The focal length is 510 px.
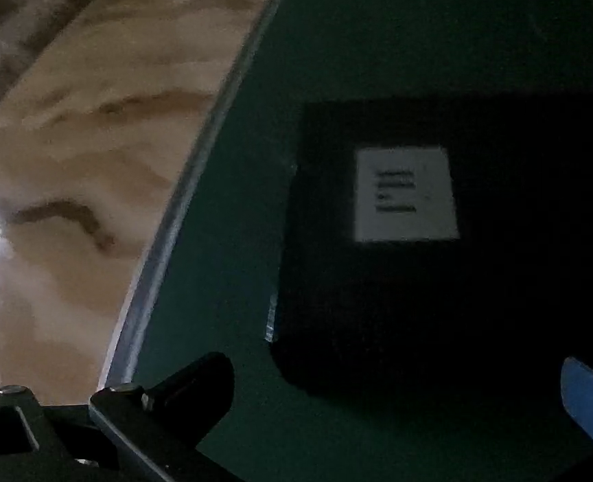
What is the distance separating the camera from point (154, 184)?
1.306ft

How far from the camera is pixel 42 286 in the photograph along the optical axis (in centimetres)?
35.4

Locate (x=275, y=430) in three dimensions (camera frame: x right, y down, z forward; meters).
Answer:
(-0.013, 0.093, 0.243)

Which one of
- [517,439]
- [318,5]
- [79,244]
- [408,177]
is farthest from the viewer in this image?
[318,5]

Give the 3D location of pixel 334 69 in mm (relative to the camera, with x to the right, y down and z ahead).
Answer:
(31, -153, 441)

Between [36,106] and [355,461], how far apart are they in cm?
53.4

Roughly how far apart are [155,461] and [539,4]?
0.575 meters

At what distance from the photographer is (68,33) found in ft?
2.236

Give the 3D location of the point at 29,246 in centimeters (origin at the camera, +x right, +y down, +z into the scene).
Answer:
(-22.4, 0.5, 38.6)

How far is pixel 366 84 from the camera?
41.8 centimetres

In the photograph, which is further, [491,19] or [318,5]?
[318,5]

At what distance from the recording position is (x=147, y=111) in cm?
47.4

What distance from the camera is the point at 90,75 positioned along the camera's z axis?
56.2 cm

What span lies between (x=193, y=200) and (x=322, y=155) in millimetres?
124

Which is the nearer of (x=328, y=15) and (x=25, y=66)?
(x=328, y=15)

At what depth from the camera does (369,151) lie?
0.894 ft

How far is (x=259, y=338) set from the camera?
11.04 inches

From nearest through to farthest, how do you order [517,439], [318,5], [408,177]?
[517,439]
[408,177]
[318,5]

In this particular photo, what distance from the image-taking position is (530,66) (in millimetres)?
401

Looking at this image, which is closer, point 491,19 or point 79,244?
point 79,244

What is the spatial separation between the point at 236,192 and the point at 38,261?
0.173 m

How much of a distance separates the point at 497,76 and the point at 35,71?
592 mm

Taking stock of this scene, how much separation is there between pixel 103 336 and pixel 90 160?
0.197 m
